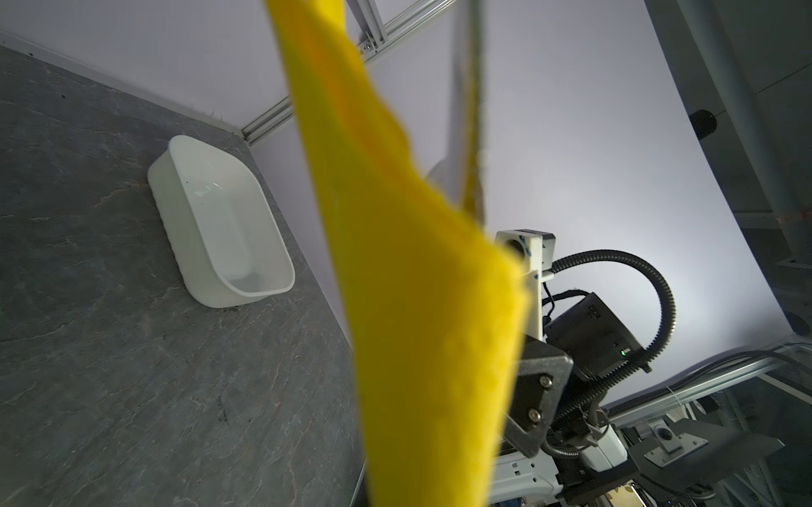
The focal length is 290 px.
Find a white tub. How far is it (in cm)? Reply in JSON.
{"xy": [198, 245], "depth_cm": 36.0}
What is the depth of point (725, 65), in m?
1.59
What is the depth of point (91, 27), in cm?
36.7
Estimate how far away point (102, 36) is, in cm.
38.2
